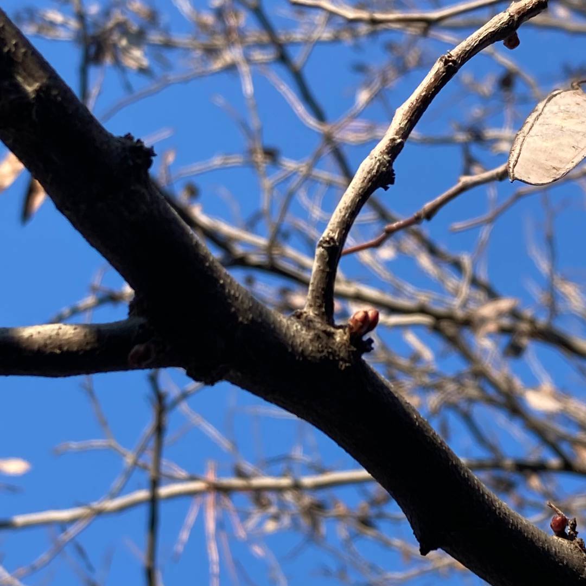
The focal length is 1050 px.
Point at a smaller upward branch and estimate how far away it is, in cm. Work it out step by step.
Pixel: (432, 206)
Opposite edges: (343, 255), (505, 165)
Apparent span = √((505 - 343)² + (255 - 165)²) = 185 px
Real span ≈ 4.1 cm
Distance from the camera = focal length × real span / apparent span = 1050 × 4.1 / 185 = 23.3 cm
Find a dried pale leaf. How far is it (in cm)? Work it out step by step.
Pixel: (33, 199)
Opposite edges: (24, 222), (38, 182)
Apparent span = √((38 - 24)² + (222 - 182)²) = 42 px
Real span ≈ 1.1 cm
Distance from the camera = focal length × real span / apparent span = 1050 × 1.1 / 42 = 27.5 cm
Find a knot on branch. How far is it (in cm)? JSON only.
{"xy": [136, 154], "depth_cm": 16.5}
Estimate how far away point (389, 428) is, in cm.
18.6
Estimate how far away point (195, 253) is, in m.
0.171
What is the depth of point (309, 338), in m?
0.181
